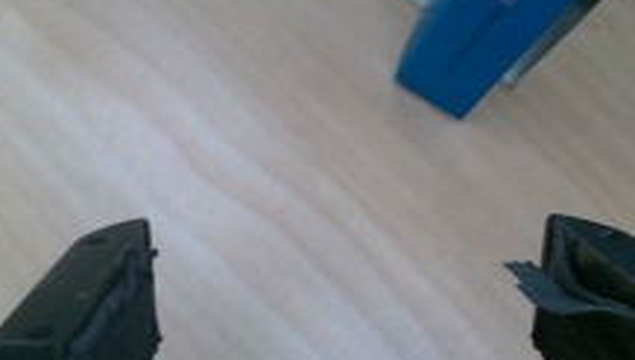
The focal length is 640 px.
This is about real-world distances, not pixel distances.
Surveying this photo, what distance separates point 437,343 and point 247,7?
0.411 feet

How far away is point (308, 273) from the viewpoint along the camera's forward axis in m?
0.175

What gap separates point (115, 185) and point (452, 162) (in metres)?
0.109

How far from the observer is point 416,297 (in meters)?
0.184

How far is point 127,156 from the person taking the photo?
0.572 feet

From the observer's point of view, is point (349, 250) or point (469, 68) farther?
point (469, 68)

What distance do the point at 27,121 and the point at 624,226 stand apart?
7.77 inches

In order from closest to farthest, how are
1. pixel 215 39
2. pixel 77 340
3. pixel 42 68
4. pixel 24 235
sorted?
pixel 77 340 < pixel 24 235 < pixel 42 68 < pixel 215 39

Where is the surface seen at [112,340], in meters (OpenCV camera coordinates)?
(-0.025, 0.020, 0.075)

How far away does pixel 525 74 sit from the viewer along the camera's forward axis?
0.241m

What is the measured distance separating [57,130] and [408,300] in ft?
0.356

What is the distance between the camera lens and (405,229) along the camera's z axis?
7.64 inches

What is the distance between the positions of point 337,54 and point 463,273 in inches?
3.35

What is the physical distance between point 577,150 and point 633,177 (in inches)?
0.96

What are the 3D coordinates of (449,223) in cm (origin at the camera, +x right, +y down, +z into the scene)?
(4.1, 1.4, 20.1)

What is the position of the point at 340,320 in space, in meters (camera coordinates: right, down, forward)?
(0.006, 0.038, 0.172)

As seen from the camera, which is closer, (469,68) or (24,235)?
(24,235)

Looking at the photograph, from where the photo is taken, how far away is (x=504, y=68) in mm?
202

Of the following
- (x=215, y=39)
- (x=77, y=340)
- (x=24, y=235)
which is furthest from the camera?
(x=215, y=39)

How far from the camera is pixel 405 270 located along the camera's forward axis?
0.187 m

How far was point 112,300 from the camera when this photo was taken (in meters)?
0.076

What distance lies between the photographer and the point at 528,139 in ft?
0.763

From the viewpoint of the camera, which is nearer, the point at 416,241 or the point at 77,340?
the point at 77,340
